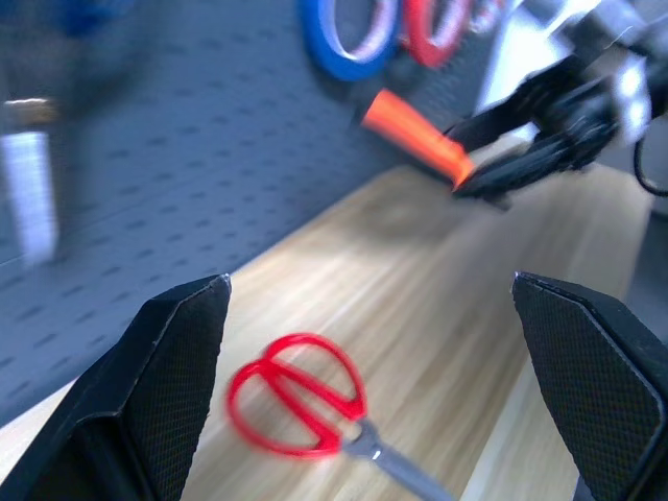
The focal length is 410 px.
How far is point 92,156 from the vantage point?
0.230m

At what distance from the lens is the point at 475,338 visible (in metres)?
0.313

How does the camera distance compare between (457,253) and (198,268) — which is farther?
(457,253)

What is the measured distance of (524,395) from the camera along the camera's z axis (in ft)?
0.908

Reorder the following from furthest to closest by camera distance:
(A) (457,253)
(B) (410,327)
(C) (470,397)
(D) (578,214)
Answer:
(D) (578,214) → (A) (457,253) → (B) (410,327) → (C) (470,397)

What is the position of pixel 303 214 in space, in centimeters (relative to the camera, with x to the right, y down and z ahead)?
(-3.2, -4.0, 43.7)

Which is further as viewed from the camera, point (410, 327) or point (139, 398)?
point (410, 327)

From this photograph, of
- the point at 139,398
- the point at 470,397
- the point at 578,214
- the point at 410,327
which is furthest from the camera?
the point at 578,214

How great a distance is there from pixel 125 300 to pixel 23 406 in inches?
3.58

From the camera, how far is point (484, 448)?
247 millimetres

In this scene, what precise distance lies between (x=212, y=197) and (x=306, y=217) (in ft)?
0.453

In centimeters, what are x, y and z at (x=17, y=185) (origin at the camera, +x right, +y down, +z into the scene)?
(-15.5, -3.3, 20.0)

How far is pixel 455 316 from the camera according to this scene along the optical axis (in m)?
0.330

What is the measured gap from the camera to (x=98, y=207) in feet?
0.814

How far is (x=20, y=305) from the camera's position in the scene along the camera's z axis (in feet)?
0.779

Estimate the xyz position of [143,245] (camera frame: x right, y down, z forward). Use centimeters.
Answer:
(-13.3, -0.5, 28.9)

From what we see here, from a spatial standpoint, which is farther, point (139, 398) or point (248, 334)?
point (248, 334)

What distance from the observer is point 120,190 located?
25.6 cm

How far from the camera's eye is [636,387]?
60mm

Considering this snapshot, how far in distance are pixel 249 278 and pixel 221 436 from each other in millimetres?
141

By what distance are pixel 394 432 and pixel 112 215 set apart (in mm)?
222

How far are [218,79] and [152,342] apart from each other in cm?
25.1

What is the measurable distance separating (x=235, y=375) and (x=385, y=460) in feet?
0.366
